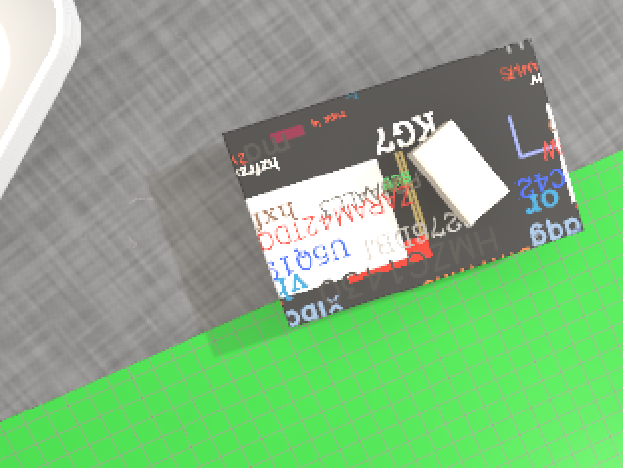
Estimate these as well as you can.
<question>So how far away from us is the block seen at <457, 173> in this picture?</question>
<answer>The camera is 13.7 in from the block seen at <457, 173>.</answer>
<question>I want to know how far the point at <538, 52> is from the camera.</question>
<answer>16.0 in or so.</answer>
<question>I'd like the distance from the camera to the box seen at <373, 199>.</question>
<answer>14.7 in or so.</answer>
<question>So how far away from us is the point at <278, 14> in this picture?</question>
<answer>The point at <278, 14> sits about 15.9 in away.</answer>
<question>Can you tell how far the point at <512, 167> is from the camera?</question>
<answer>14.6 in, roughly.</answer>
